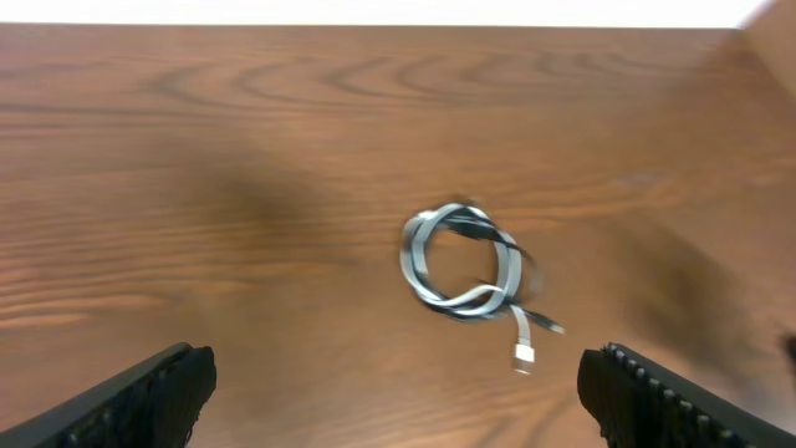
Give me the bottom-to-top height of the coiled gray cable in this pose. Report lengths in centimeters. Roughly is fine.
2 cm
